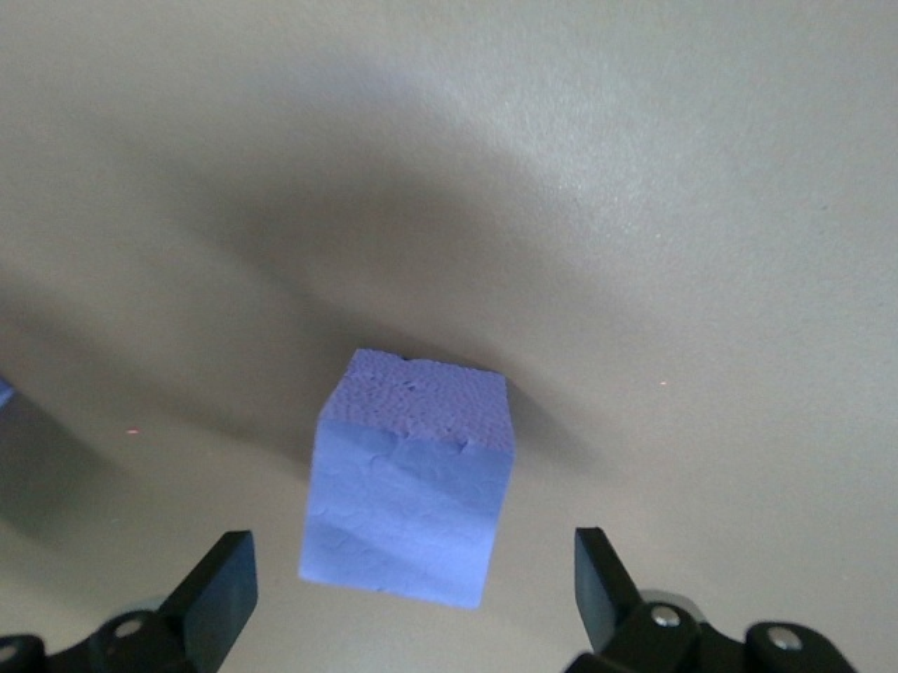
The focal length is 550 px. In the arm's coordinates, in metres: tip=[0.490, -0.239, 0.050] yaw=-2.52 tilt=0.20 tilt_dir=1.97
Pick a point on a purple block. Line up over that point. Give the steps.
Purple block: at (410, 478)
Going straight down, the gripper lands at: (416, 536)
Offset right in the picture: about -0.001 m
Offset up in the picture: about 0.021 m
Picture right, in the arm's axes = (cos(yaw), sin(yaw)) = (cos(-2.52), sin(-2.52)) = (-0.813, -0.582)
Picture up, in the arm's axes = (-sin(yaw), cos(yaw)) = (0.582, -0.813)
Move = offset right * picture right + offset up * picture up = -0.001 * (-0.813, -0.582) + 0.021 * (0.582, -0.813) = (0.013, -0.016) m
Goal = tip + move = (0.490, -0.239) + (0.013, -0.016) = (0.503, -0.255) m
Distance to move = sqrt(0.013^2 + (-0.016)^2) = 0.021 m
Already lined up (within 0.02 m)? 0.021 >= 0.02, so no
